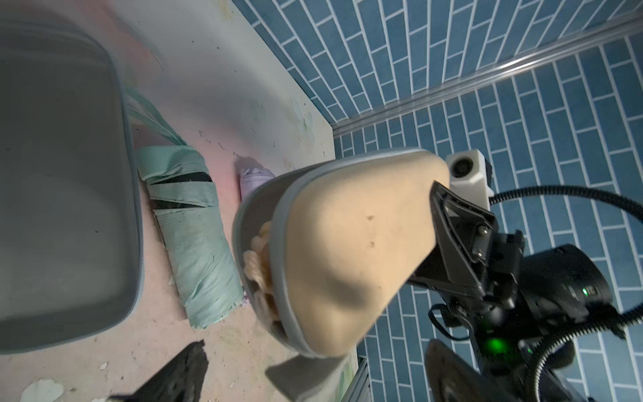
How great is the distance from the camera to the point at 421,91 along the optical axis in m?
0.67

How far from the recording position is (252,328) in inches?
11.86

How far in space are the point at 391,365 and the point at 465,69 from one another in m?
0.81

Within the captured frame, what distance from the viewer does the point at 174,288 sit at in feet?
0.72

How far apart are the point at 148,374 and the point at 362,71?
0.66 metres

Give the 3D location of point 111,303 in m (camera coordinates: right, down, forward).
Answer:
(-0.153, 0.062, 0.170)

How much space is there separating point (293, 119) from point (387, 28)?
0.26 metres

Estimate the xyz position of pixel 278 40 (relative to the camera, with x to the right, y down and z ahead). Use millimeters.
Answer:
(-73, -335, 462)

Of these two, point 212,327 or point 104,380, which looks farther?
point 212,327

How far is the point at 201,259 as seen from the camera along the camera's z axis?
0.686 ft

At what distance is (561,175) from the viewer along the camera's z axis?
53.9 cm

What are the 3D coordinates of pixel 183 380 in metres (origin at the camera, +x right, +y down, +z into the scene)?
(-0.046, 0.054, 0.079)

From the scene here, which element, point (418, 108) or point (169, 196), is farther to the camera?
point (418, 108)

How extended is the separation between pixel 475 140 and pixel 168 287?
2.485ft

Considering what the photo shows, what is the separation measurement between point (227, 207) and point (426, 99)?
0.67 meters

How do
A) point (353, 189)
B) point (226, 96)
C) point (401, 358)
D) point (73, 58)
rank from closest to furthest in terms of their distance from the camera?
point (353, 189) → point (73, 58) → point (226, 96) → point (401, 358)

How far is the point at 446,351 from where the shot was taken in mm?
83

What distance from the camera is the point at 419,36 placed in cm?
49.5

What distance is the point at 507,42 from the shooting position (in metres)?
0.54

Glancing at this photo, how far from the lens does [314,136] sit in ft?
1.95

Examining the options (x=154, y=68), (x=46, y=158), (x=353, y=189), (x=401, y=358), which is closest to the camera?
(x=353, y=189)

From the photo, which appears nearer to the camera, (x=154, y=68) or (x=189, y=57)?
(x=154, y=68)

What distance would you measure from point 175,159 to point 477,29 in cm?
65.7
